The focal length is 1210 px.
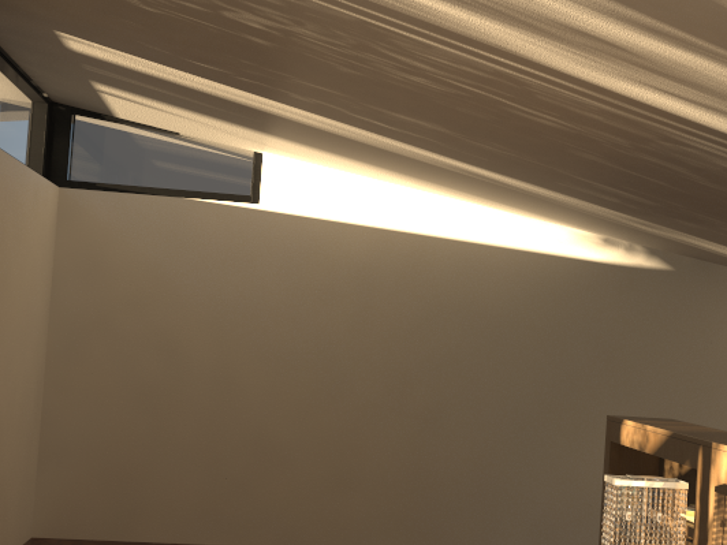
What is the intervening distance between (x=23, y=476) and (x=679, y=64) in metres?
4.48

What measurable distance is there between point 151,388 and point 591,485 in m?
2.65

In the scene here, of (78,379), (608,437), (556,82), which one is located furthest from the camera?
(78,379)

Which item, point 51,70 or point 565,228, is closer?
point 51,70

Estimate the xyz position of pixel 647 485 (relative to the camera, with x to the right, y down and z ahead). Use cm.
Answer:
(89, 67, 371)

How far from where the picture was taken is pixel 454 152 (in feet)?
18.6

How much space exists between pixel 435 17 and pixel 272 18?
0.70 meters

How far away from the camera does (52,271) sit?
6.99 metres

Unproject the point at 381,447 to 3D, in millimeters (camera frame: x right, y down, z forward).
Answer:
(109, 1026, 7073)

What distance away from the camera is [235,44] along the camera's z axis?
4.57 metres

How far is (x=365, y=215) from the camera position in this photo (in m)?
7.13

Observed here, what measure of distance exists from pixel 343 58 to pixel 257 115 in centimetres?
165

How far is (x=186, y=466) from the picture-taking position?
6.99 meters

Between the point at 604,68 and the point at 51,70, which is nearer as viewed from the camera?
the point at 604,68

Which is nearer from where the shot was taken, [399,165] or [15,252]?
[15,252]

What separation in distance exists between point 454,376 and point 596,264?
1.10 metres

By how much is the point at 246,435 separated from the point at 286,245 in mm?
1122

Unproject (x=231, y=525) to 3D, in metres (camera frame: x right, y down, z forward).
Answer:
(-0.76, 1.45, 6.99)

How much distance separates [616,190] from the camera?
5.65 meters

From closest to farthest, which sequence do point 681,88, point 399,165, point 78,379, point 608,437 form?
point 681,88, point 608,437, point 399,165, point 78,379

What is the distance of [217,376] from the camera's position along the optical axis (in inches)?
277

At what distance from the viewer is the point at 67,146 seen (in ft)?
23.3

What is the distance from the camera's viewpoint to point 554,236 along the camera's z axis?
23.6 feet
